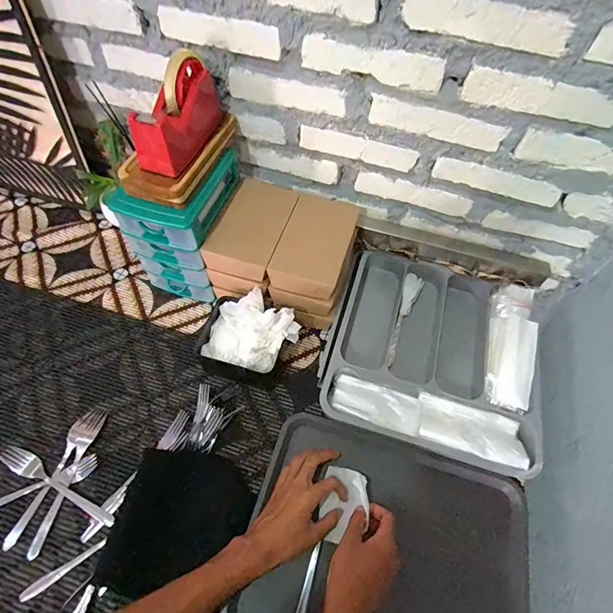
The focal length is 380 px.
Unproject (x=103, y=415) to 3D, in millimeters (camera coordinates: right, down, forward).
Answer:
(-316, 170, 585)

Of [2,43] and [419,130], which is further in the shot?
[2,43]

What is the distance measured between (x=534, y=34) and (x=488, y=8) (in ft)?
0.201

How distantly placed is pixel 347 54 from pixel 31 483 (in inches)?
28.77

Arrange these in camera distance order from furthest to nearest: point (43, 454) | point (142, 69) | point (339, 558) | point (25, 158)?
point (25, 158)
point (142, 69)
point (43, 454)
point (339, 558)

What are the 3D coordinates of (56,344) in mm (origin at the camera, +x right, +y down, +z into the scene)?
(-435, 65, 653)

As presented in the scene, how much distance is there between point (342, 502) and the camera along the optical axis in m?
0.526

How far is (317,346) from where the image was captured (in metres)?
0.672

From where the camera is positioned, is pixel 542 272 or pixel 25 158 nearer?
pixel 542 272

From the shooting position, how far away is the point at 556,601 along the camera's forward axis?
0.520 metres

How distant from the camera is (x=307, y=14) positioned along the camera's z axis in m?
0.478

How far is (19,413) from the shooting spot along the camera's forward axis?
1.926 feet

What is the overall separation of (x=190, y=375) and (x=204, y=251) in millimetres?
207

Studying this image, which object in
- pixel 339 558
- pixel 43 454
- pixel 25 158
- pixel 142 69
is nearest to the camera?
pixel 339 558

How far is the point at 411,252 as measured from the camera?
708mm

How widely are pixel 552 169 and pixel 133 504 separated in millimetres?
755

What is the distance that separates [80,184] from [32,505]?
57.2cm

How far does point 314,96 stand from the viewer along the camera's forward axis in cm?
56.1

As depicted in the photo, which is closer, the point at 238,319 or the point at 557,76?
the point at 557,76

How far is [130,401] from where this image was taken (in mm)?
603

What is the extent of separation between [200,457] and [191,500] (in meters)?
0.056

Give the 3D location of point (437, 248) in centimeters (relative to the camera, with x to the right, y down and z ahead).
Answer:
(24.9, -11.1, 71.6)

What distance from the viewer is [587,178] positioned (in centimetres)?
53.6
